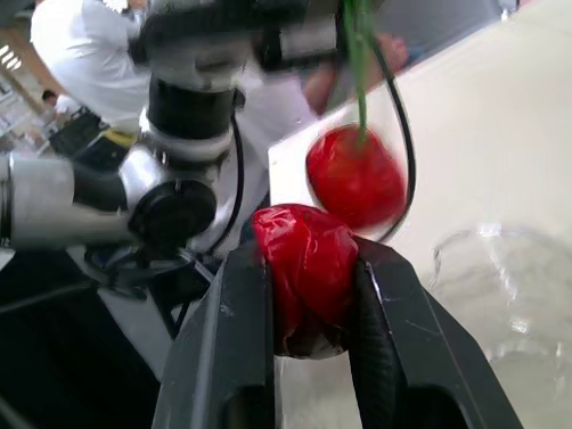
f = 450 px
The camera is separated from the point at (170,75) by 26.6 cm.
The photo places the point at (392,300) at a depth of 6.9 cm.
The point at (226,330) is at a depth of 6.3 cm.
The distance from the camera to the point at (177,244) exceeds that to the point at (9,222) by 5.8 cm.
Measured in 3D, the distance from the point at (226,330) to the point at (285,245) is 2.3 cm.
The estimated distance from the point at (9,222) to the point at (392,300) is 28.9 cm.
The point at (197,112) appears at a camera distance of 28.7 cm.
